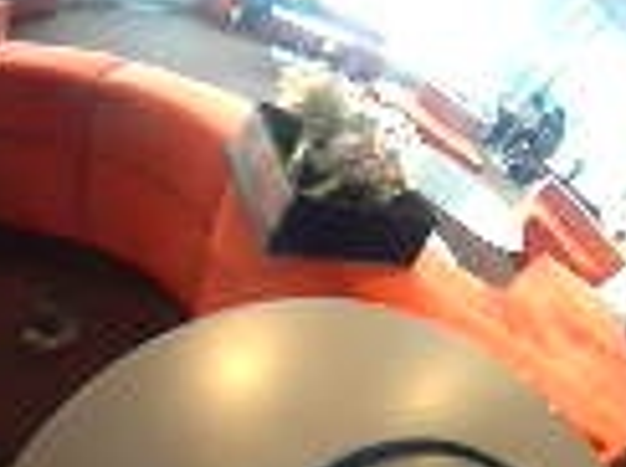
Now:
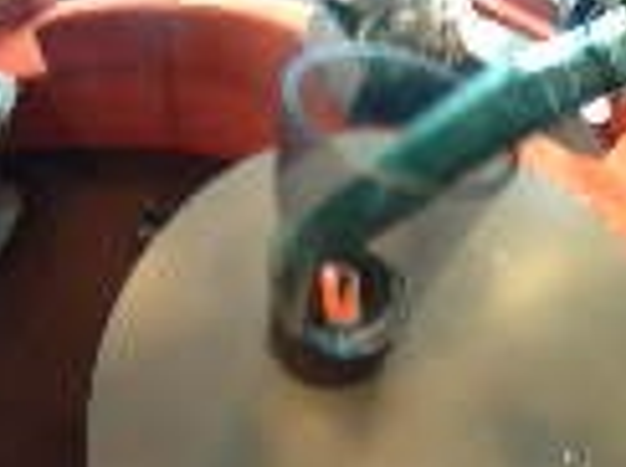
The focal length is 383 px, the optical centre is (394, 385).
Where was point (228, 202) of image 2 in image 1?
[106, 424]
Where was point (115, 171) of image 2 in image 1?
[13, 253]
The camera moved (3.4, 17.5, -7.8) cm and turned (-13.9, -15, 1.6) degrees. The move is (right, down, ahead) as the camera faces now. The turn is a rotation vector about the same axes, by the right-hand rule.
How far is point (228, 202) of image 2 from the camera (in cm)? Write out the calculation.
Match in image 1: (106, 424)
Lens distortion: too large to triangulate
Depth ≈ 39.2 cm
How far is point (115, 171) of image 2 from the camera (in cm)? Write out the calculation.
Match in image 1: (13, 253)
Lens distortion: too large to triangulate
Depth ≈ 120.3 cm
